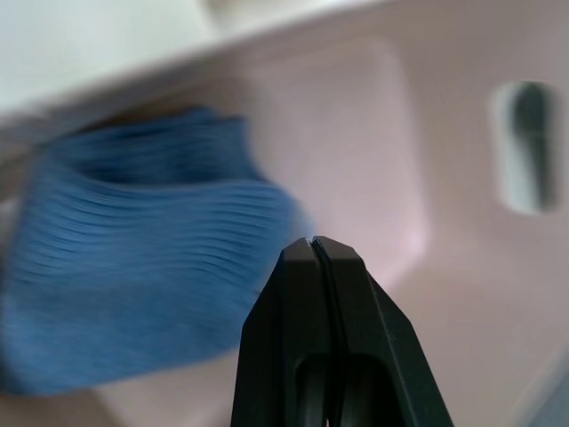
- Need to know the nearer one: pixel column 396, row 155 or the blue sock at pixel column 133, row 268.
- The blue sock at pixel column 133, row 268.
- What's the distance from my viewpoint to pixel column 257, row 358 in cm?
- Roughly 6.1 centimetres.
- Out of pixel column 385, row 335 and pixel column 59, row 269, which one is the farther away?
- Pixel column 59, row 269.
